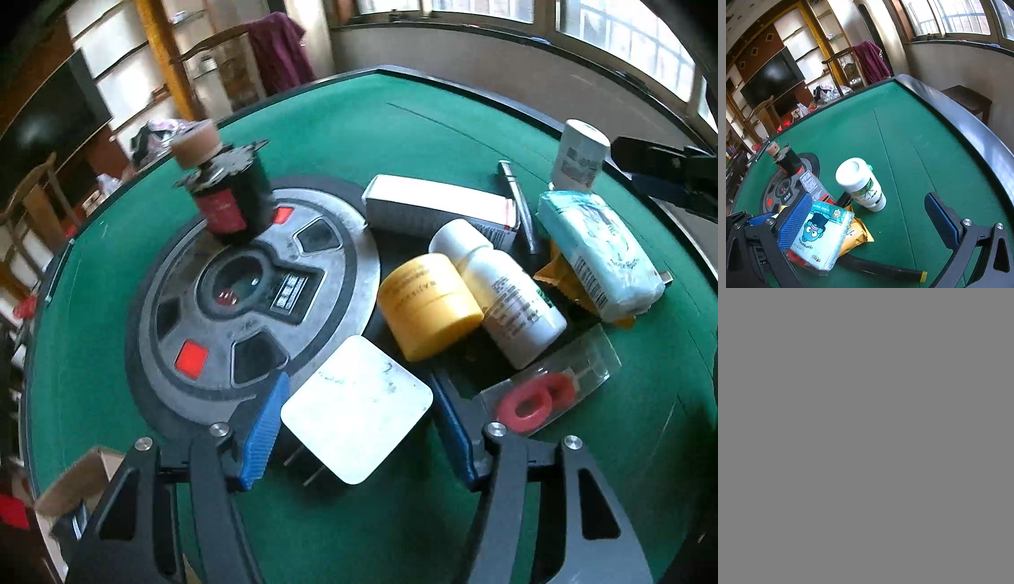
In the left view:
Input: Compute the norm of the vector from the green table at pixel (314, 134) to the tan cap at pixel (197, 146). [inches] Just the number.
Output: 7.4
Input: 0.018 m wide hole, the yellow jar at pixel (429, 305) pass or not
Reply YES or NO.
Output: NO
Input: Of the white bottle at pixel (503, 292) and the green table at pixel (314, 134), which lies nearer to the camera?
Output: white bottle
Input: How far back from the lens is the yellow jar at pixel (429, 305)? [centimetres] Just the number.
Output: 10.6
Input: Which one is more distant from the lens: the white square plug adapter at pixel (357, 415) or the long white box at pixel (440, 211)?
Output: long white box
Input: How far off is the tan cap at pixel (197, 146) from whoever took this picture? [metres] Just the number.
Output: 0.130
